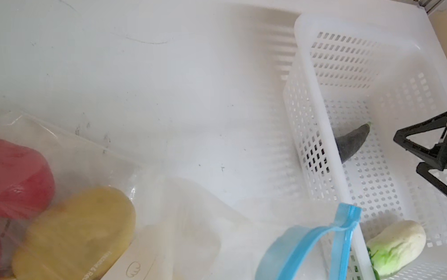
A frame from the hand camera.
Quick one: depth of the potato @ (76,237)? Reply in plain English.
I'd say 24.2 cm.

Quick one: depth of pixel (377,137)? Reply in plain English.
I'd say 48.3 cm.

Quick one: depth of the cabbage @ (396,247)? Reply in plain English.
I'd say 33.5 cm.

Quick one: depth of pixel (118,62)? Reply in plain English.
I'd say 37.7 cm.

Quick one: depth of pixel (21,176)? Reply in plain English.
I'd say 24.5 cm.

